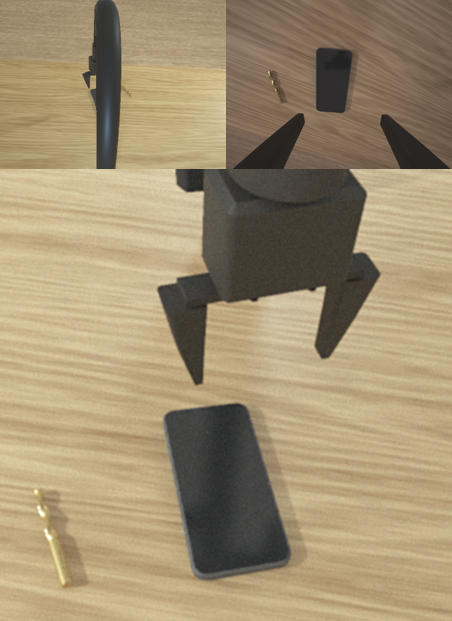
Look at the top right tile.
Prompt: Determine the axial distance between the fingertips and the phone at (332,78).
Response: That'd be 0.12 meters.

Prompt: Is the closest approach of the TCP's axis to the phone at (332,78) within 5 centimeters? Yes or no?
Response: yes

